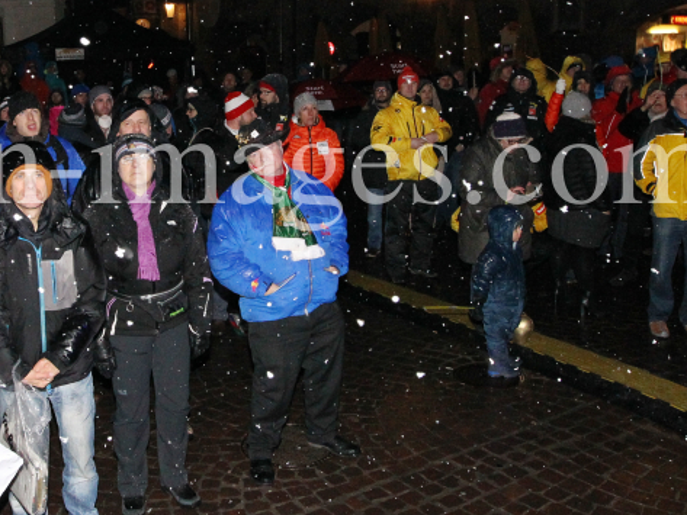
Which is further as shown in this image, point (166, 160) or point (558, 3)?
point (558, 3)

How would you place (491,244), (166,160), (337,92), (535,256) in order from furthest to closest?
(337,92)
(535,256)
(491,244)
(166,160)

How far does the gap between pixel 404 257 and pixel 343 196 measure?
4.96m

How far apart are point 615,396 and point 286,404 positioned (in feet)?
8.30

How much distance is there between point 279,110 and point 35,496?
4794 millimetres

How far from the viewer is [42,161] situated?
3.62 m

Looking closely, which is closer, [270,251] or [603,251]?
[270,251]

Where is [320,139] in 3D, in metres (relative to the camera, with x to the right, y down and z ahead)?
(-0.22, -1.08, 7.01)

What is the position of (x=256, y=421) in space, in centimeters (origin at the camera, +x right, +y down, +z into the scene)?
(-55, 100, 478)

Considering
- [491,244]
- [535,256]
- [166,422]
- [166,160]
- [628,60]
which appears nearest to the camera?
[166,422]

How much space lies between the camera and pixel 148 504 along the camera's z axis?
455 cm

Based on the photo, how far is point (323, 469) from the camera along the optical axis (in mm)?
4981

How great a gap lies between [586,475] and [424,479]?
3.12ft

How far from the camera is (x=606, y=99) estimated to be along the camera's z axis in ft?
30.8

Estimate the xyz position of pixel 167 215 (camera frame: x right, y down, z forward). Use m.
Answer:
(-0.95, -0.22, 4.03)

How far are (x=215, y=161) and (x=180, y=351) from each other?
2.87m

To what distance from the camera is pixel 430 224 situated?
8.43 metres

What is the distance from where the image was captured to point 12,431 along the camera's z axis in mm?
3502

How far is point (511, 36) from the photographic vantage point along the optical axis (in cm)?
2264

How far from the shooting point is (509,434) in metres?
5.48

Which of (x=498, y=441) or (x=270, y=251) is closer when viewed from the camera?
(x=270, y=251)

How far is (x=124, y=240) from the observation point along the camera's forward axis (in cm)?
394

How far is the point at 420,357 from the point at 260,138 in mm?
2920
